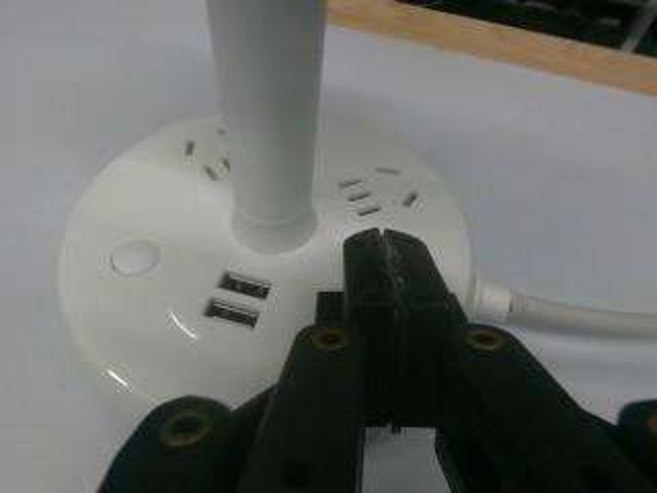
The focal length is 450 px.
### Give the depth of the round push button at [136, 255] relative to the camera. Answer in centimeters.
It's roughly 11.9 cm from the lens.

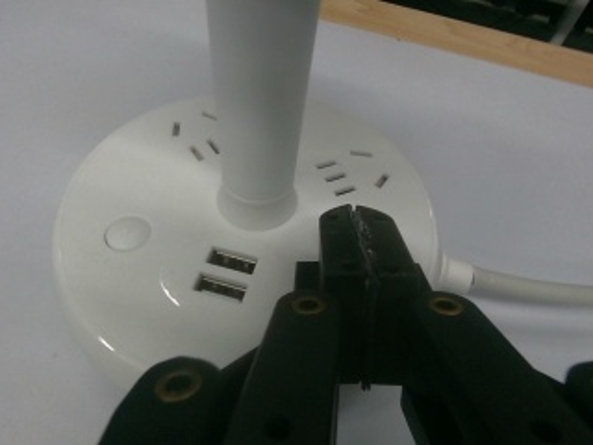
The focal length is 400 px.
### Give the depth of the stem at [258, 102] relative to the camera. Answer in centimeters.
It's roughly 8.8 cm from the lens.

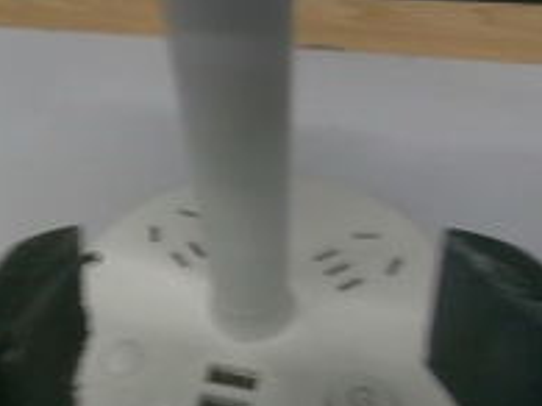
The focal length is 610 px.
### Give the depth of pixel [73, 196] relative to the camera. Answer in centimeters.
It's roughly 24.8 cm from the lens.

